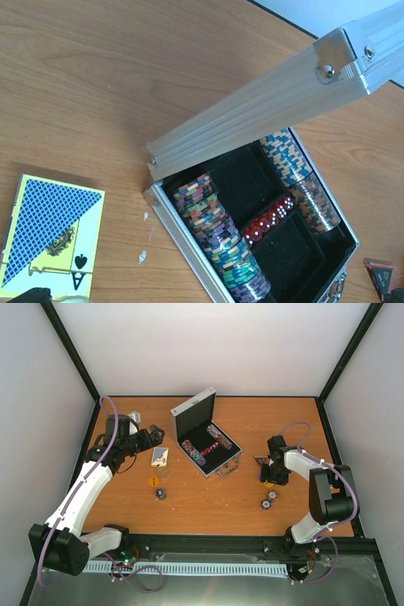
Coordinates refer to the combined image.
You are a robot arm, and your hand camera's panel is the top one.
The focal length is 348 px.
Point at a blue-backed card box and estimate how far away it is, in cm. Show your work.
Position in the image: (53, 237)
Endpoints: (7, 235), (95, 252)
Span in pixels = √((95 − 7)² + (252 − 235)²) = 90 px
Real span ≈ 6.5 cm
Depth = focal length × real span / span in pixels = 348 × 6.5 / 90 = 25.1 cm
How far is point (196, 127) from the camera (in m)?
0.237
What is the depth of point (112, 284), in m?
0.299
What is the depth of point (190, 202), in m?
0.317
